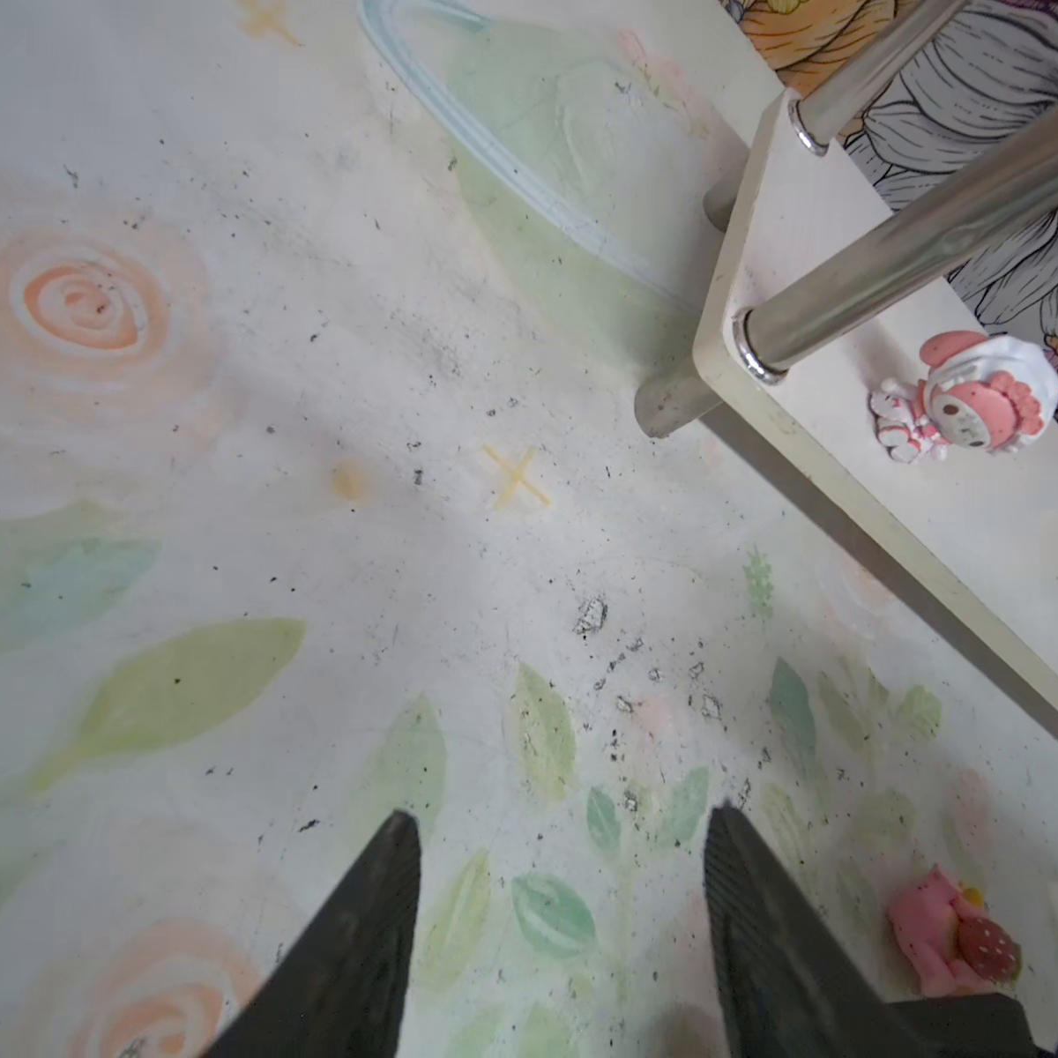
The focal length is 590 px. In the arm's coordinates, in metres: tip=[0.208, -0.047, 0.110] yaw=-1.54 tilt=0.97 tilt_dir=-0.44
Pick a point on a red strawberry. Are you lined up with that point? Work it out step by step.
Red strawberry: at (990, 949)
Going straight down, the gripper lands at: (370, 806)
Gap right in the image ≈ 0.267 m
Gap up in the image ≈ -0.064 m
Image right, in the arm's axes = (cos(yaw), sin(yaw)) = (cos(-1.54), sin(-1.54)) = (0.031, -1.000)
Image up, in the arm's axes = (-sin(yaw), cos(yaw)) = (1.000, 0.031)
Move = gap right × image right + gap up × image up = 0.267 × (0.031, -1.000) + (-0.064) × (1.000, 0.031) = (-0.056, -0.269) m
New position = tip + move = (0.208, -0.047) + (-0.056, -0.269) = (0.152, -0.316) m
Length of the move = √((-0.056)² + (-0.269)²) = 0.275 m
Lined up (within 0.02 m)? 0.275 ≥ 0.02, so no
